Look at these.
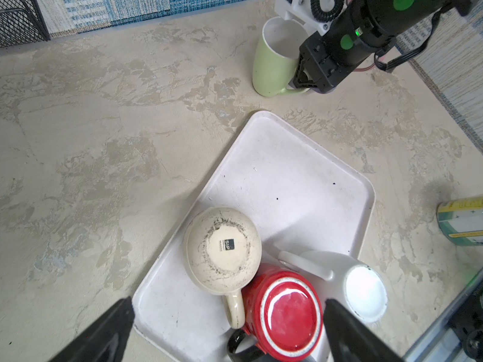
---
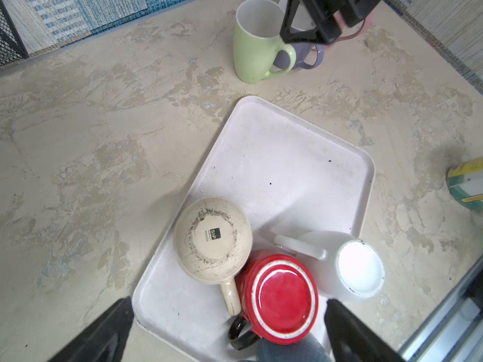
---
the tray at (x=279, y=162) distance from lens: 36 cm
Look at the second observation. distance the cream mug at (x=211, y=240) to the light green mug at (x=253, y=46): 28 cm
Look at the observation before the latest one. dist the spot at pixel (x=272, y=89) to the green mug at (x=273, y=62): 6 cm
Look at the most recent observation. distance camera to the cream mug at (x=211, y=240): 22 cm
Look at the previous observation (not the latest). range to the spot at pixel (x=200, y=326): 28 cm
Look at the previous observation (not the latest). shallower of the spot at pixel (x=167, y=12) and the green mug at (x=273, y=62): the green mug at (x=273, y=62)
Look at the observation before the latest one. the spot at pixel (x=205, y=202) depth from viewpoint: 32 cm
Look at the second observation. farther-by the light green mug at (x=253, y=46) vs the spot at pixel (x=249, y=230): 7 cm
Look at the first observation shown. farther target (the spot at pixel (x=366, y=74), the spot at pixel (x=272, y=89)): the spot at pixel (x=366, y=74)
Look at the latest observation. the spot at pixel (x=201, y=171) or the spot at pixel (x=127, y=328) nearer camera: the spot at pixel (x=127, y=328)
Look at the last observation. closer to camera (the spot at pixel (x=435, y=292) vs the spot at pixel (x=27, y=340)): the spot at pixel (x=27, y=340)
